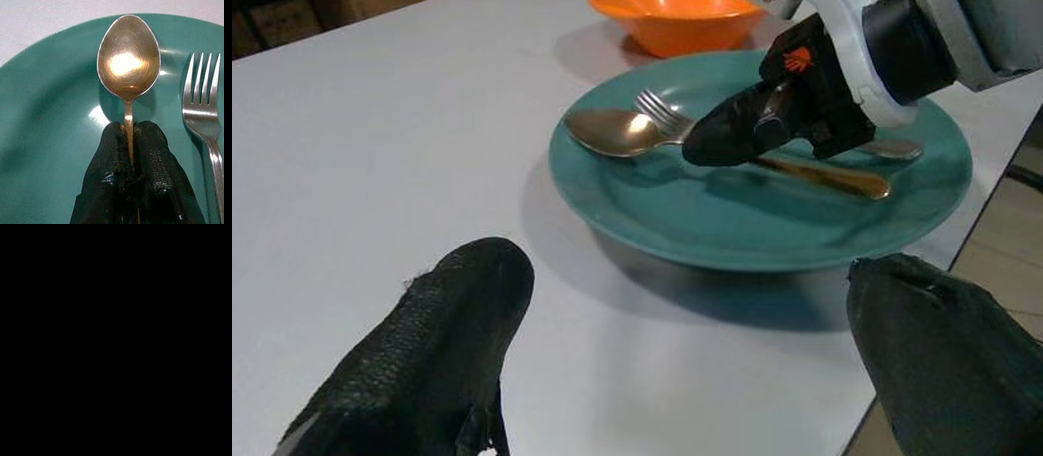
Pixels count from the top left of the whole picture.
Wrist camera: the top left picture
Can you tell me which is farther away, the teal plate at x=21, y=153 or point x=158, y=152? Tell me briefly.
=> The teal plate at x=21, y=153 is deeper.
camera to point x=36, y=193 distance pls
Tell me briefly.
=> Roughly 9.9 cm.
Of the fork at x=202, y=100 and point x=75, y=14, which is a longer way from the camera? Tell me briefly.
=> The farther one is point x=75, y=14.
Find out if point x=116, y=49 is farther than 4 cm from the camera
=> Yep
Tell me the distance from the viewpoint to the gold spoon at x=128, y=55. Tell me briefly.
=> Its depth is about 11.0 cm.
Please report the distance between the lens and point x=116, y=96. Tell me briefly.
=> 12.0 cm, roughly.
